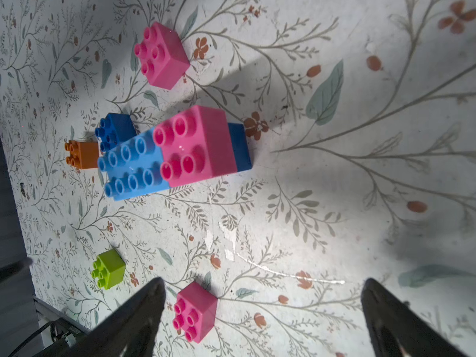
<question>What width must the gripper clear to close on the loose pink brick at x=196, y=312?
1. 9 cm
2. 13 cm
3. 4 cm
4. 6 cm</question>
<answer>3. 4 cm</answer>
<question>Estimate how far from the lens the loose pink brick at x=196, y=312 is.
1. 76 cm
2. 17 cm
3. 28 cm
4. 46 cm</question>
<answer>2. 17 cm</answer>
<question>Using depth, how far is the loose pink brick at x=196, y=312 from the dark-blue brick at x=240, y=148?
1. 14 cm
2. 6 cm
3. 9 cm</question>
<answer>1. 14 cm</answer>
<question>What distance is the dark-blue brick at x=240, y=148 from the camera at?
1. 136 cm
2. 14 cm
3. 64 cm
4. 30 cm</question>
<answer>2. 14 cm</answer>
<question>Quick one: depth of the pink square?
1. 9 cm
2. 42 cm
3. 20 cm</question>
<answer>1. 9 cm</answer>
